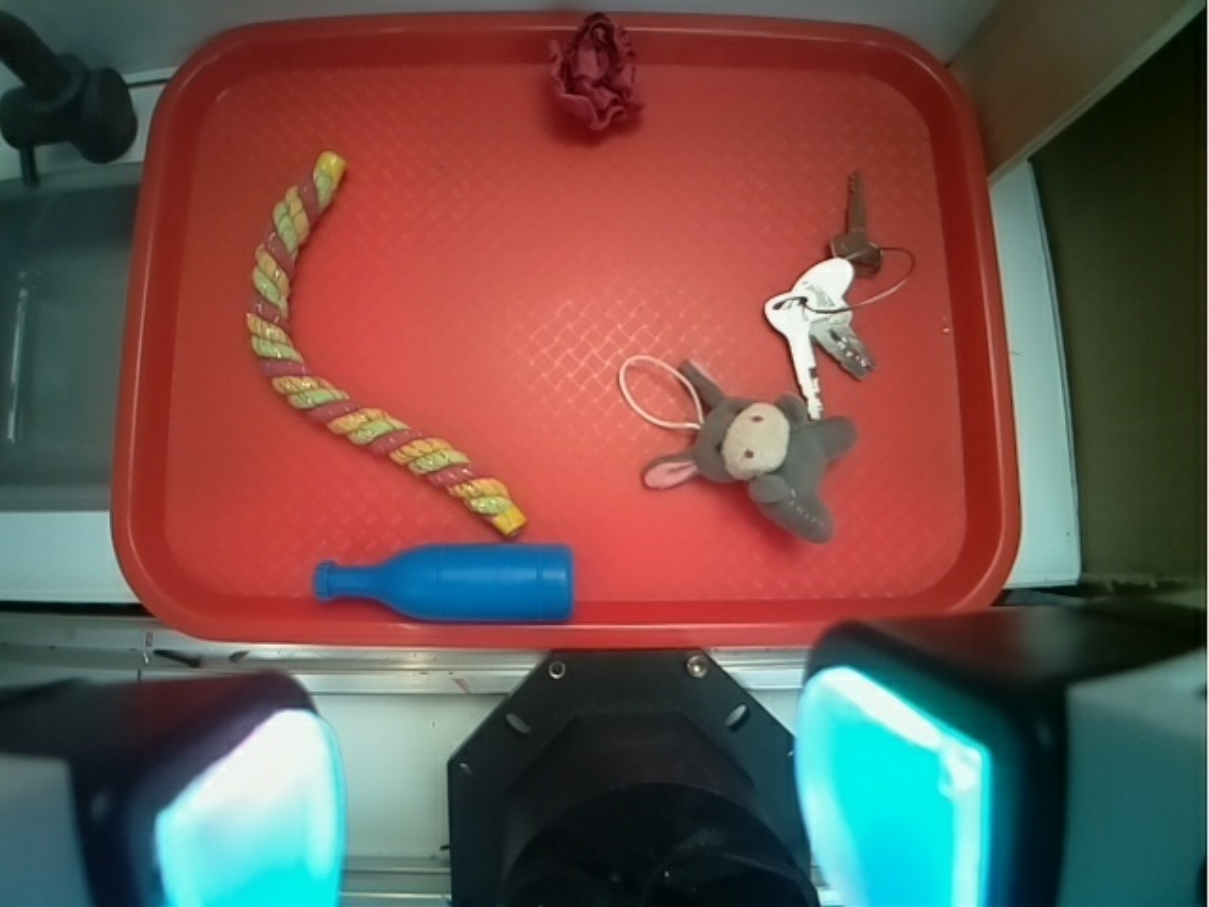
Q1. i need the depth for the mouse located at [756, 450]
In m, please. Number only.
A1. 0.258

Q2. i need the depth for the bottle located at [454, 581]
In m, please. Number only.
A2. 0.254

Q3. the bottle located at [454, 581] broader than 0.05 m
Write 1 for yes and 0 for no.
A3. 0

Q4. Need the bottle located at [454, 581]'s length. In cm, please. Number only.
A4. 10.9

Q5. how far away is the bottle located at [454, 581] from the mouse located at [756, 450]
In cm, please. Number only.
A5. 13.5

